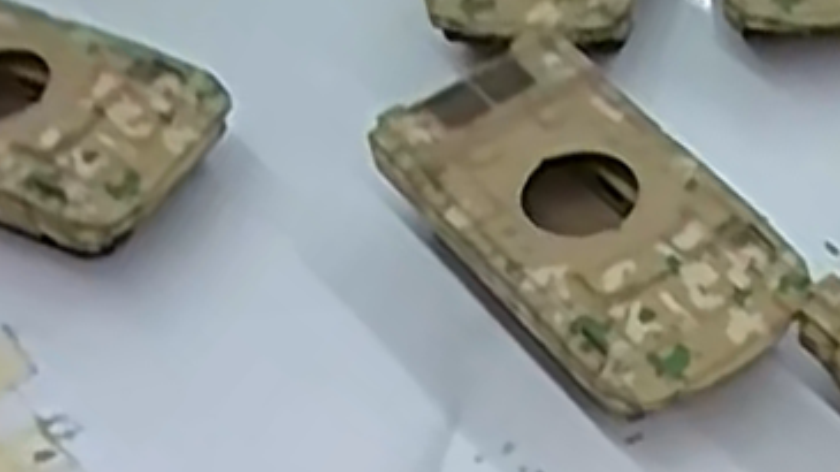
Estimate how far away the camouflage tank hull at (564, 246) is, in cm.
32.8
